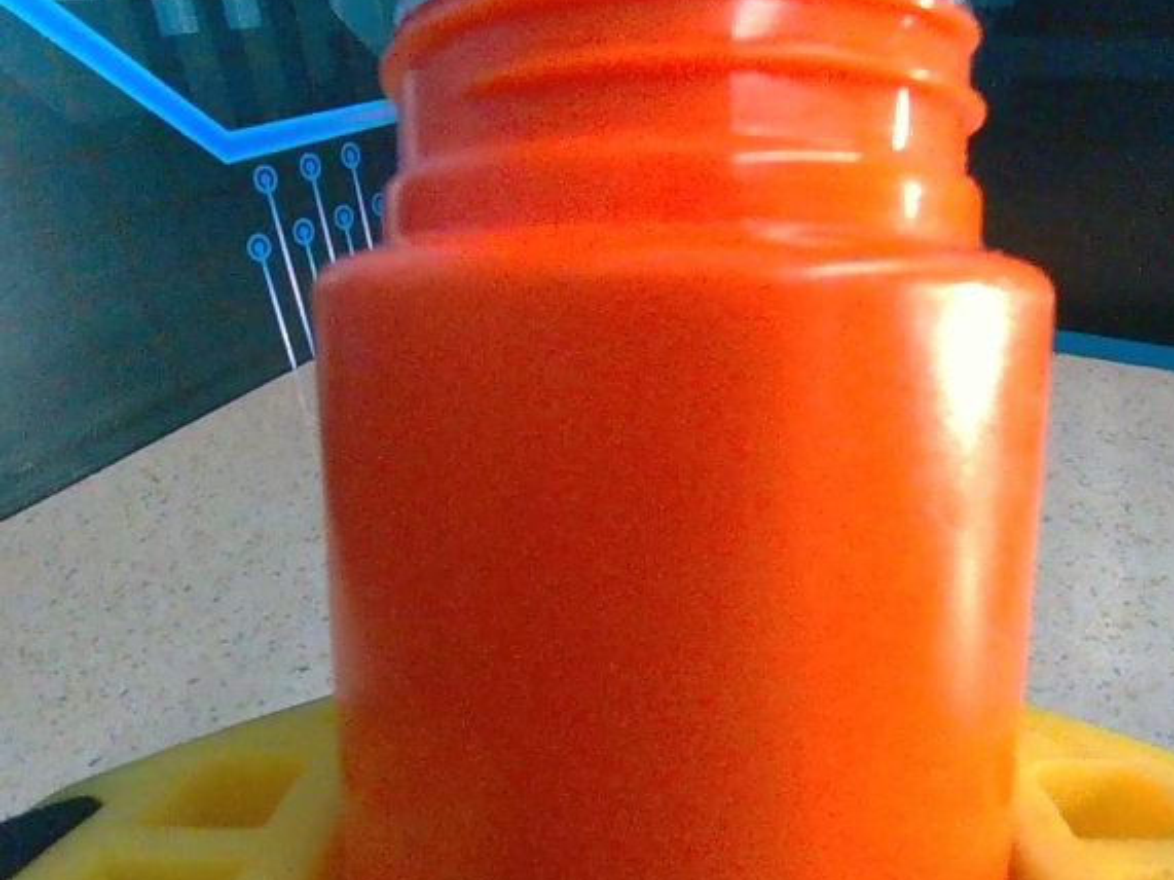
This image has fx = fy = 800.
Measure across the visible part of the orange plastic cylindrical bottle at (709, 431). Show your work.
Physical size ~ 4.9 cm
Endpoints: (323, 431), (1043, 431)
Size in pixels = 1043 - 323 = 720 px
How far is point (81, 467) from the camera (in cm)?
43.6
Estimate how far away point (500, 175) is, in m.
0.050
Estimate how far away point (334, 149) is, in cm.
54.6
